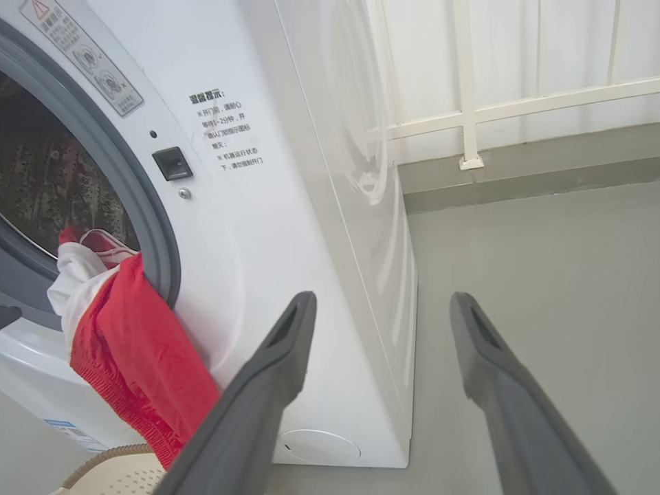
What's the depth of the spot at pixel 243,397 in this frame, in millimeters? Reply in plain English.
The range from the camera to the spot at pixel 243,397 is 68 mm.

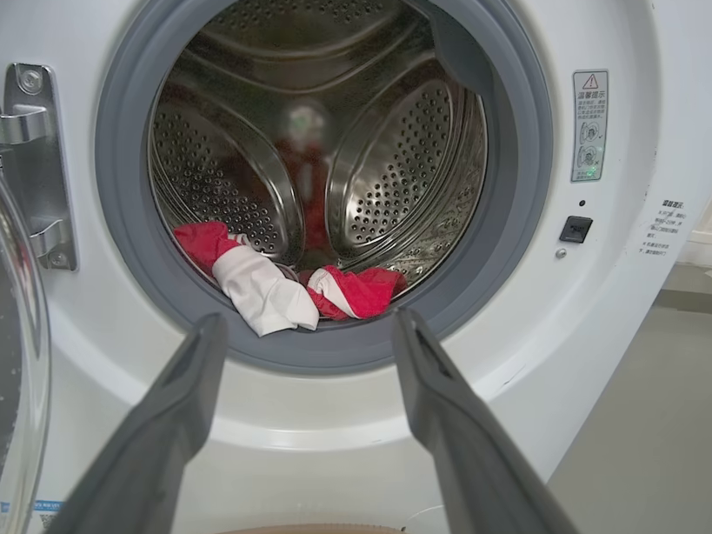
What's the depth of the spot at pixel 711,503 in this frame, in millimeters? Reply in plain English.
The range from the camera to the spot at pixel 711,503 is 711 mm.

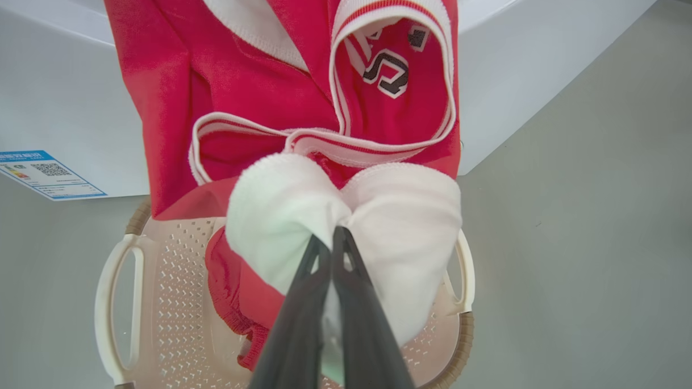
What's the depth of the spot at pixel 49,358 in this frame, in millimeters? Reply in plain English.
The range from the camera to the spot at pixel 49,358 is 294 mm.

